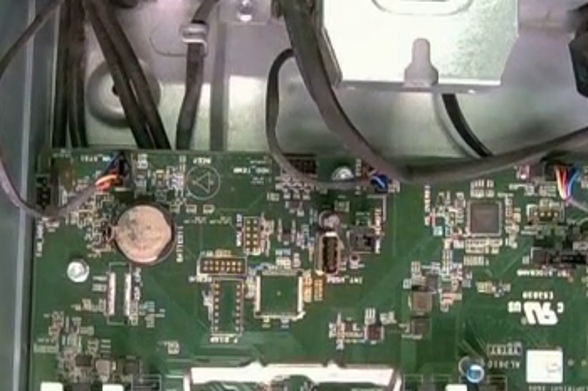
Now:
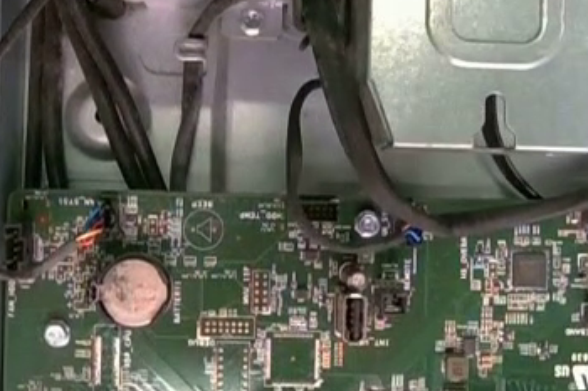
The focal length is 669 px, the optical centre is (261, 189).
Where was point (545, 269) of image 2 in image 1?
[498, 218]
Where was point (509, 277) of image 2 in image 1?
[467, 225]
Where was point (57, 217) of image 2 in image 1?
[79, 172]
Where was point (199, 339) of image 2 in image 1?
[198, 276]
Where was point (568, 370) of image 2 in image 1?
[520, 306]
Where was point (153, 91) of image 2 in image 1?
[162, 70]
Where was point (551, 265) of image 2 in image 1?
[504, 215]
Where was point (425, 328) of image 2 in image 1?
[394, 267]
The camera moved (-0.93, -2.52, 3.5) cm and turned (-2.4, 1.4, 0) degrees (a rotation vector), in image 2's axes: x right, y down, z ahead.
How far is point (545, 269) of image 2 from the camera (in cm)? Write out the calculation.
Match in image 1: (498, 218)
Lens distortion: small
Corrected for the turn = (498, 218) rotated by (2.4, -1.4, 0) degrees = (480, 190)
Parallax in y = 190 - 269 = -79 px
Pixels from centre = 190 - 189 = 1 px
Depth = (focal length · move down - pixels from centre · move ahead) / parallax = (669 · (-2.52) - 1 · 3.5) / (-79) = (-1685.88 - 3.5) / (-79) = -1689.38 / (-79) = 21.4 cm
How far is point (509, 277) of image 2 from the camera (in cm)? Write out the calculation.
Match in image 1: (467, 225)
Lens distortion: small
Corrected for the turn = (467, 225) rotated by (2.4, -1.4, 0) degrees = (449, 197)
Parallax in y = 197 - 277 = -80 px
Pixels from centre = 197 - 189 = 8 px
Depth = (focal length · move down - pixels from centre · move ahead) / parallax = (669 · (-2.52) - 8 · 3.5) / (-80) = (-1685.88 - 28) / (-80) = -1713.88 / (-80) = 21.4 cm
